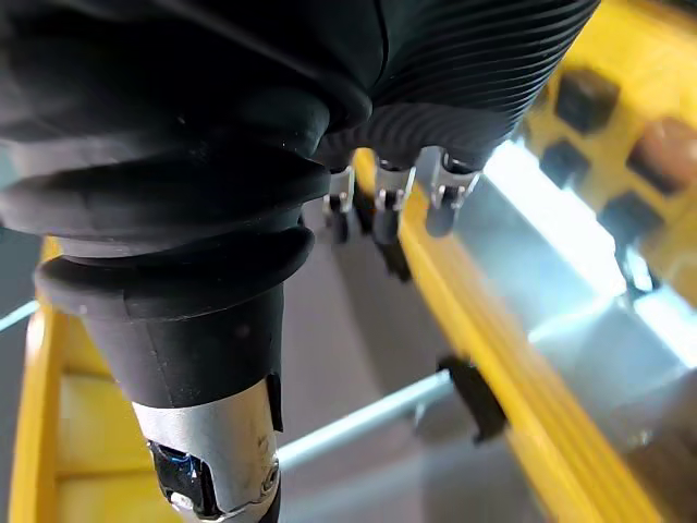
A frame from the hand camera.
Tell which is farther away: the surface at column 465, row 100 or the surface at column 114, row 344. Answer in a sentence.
The surface at column 465, row 100 is farther.

